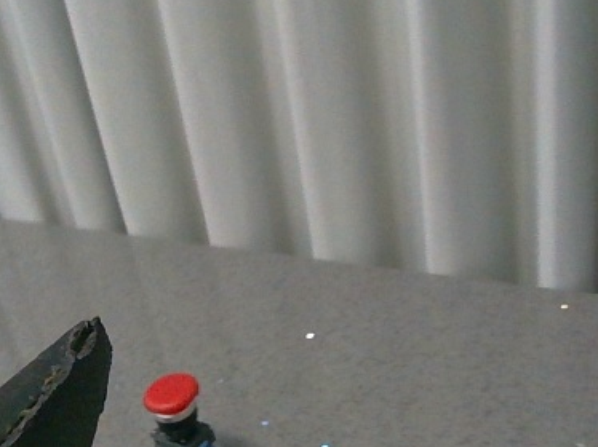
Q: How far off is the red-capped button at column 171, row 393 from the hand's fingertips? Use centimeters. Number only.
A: 35.6
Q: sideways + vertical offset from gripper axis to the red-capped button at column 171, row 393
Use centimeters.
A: 9.1 to the left, 26.0 down
